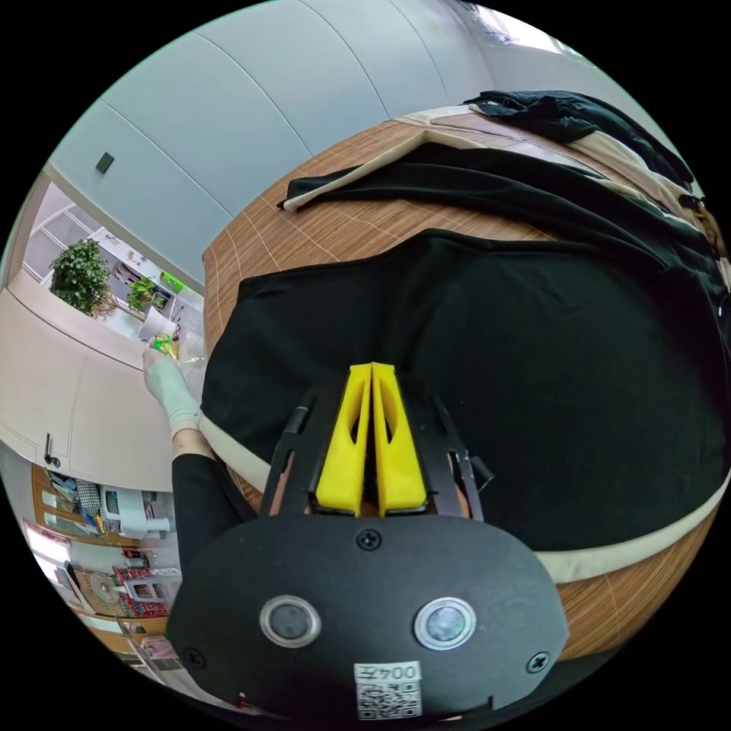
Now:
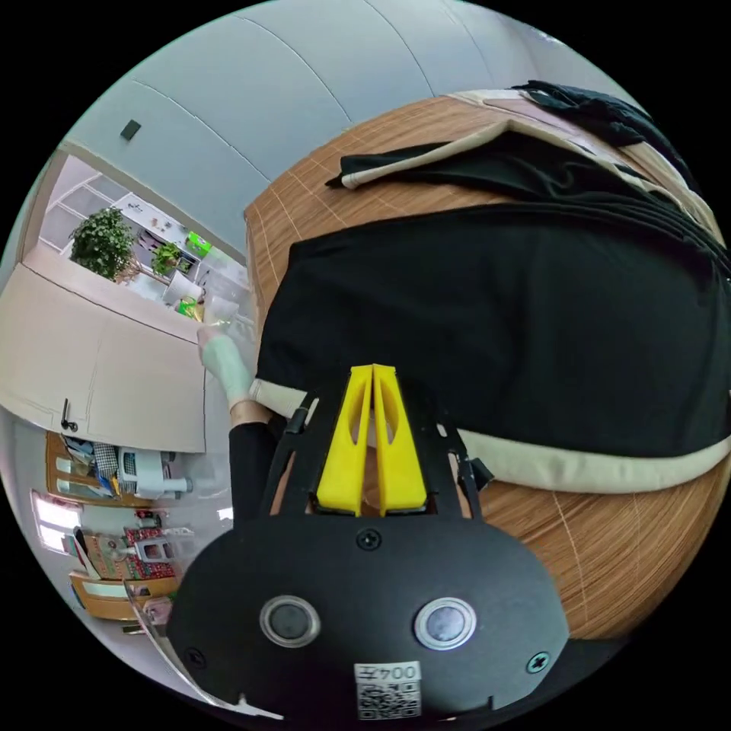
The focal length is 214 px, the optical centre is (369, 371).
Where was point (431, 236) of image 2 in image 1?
[349, 277]
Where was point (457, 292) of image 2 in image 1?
[366, 335]
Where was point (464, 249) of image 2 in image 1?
[378, 287]
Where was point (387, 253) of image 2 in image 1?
[309, 299]
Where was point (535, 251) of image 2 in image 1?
[454, 277]
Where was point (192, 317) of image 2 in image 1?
[166, 354]
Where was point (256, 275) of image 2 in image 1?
[207, 322]
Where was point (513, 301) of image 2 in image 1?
[423, 338]
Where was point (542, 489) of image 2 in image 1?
hidden
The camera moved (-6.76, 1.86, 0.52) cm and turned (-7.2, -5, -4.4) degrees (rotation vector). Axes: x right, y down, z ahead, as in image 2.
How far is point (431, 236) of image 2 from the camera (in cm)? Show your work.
Match in image 1: (349, 277)
Lens distortion: too large to triangulate
Depth by eye ≈ 22.0 cm
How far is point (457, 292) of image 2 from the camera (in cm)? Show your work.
Match in image 1: (366, 335)
Lens distortion: too large to triangulate
Depth by eye ≈ 19.1 cm
